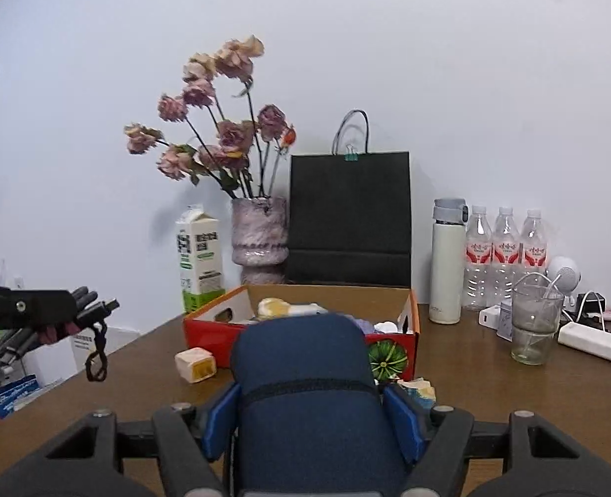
Find the milk carton and give the pixel. Return JSON.
=> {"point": [198, 263]}
Give the pixel coordinates of a red cardboard box. Return JSON.
=> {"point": [208, 337]}
How distant is point x=379, y=330 from point x=181, y=205? Measure in cm. Roughly is fine. Return JSON.
=> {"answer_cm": 66}
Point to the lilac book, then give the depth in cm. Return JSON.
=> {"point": null, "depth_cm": null}
Point to the white flask, then give the depth in cm. Return JSON.
=> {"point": [449, 263], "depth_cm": 64}
